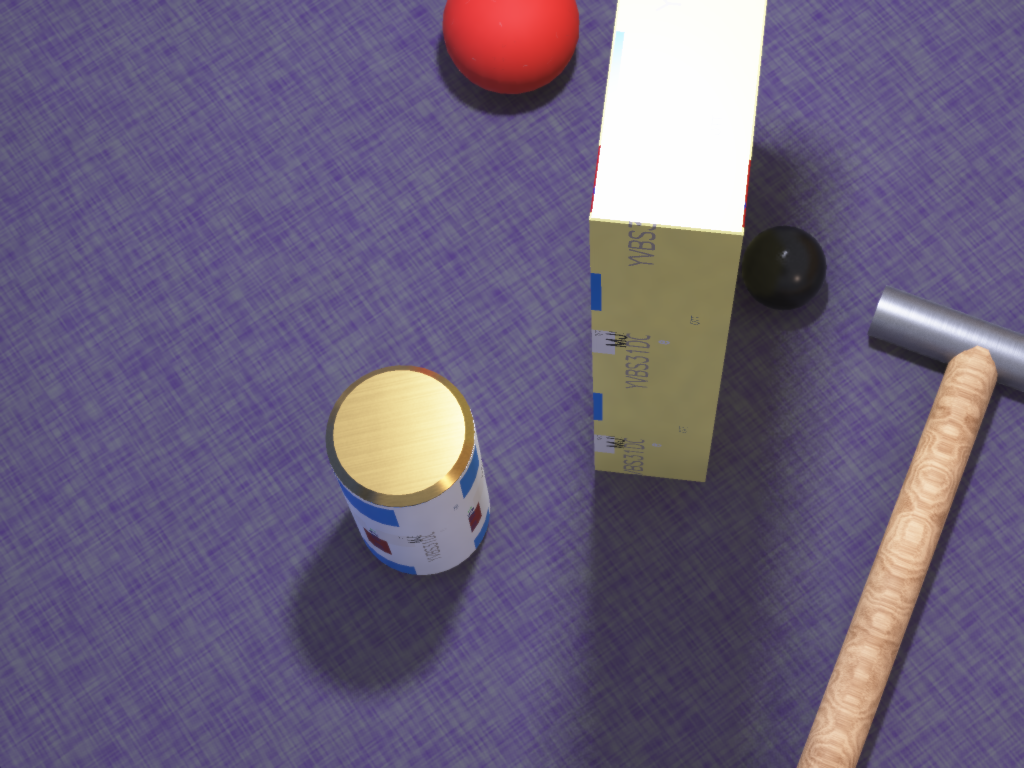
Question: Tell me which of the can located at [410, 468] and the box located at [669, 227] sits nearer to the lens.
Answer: The box.

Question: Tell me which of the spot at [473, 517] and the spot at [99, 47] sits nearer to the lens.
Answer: The spot at [473, 517].

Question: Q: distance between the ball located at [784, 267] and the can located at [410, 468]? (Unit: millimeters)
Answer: Around 232 mm, point to point.

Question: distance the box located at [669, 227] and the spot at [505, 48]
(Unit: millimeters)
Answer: Looks like 322 mm.

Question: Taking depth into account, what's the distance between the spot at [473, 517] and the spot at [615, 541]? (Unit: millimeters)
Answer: Approximately 83 mm.

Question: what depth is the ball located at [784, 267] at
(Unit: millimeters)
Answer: 929 mm or so.

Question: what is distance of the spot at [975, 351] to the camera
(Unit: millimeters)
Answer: Looks like 925 mm.

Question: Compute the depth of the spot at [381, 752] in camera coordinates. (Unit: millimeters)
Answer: Roughly 894 mm.

